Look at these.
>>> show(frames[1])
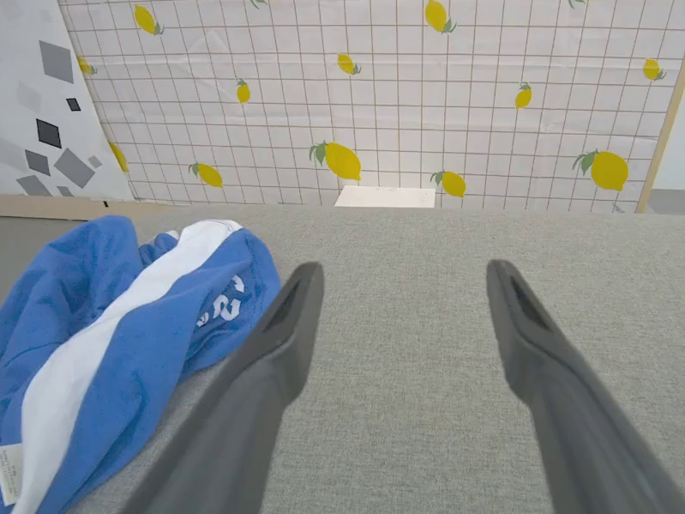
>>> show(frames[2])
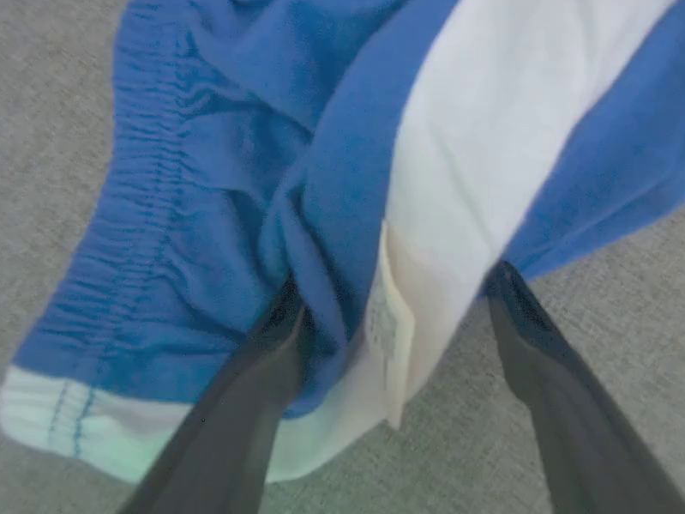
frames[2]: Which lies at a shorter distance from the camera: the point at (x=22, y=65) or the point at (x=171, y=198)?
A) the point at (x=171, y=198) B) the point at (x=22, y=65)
A
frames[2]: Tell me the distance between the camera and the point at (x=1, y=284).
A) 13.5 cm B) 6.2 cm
A
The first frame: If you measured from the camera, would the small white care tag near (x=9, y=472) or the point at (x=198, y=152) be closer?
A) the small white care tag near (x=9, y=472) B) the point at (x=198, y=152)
A
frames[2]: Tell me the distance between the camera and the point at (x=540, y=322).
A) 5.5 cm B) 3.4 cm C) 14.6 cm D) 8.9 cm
D
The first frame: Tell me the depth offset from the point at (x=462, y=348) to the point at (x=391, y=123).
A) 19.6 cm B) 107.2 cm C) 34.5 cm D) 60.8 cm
D
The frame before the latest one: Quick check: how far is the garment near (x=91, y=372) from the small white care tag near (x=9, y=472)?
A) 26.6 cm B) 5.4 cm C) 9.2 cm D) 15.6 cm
B
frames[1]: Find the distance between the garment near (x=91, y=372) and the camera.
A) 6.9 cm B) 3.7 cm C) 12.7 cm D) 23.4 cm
D
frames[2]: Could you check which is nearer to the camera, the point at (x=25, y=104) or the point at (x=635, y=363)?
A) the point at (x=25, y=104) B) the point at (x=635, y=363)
B
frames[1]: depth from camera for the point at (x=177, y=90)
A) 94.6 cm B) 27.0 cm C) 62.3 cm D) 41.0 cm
A
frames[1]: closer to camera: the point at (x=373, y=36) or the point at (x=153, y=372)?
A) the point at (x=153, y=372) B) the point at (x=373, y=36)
A
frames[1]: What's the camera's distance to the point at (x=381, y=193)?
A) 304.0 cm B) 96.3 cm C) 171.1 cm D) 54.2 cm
B
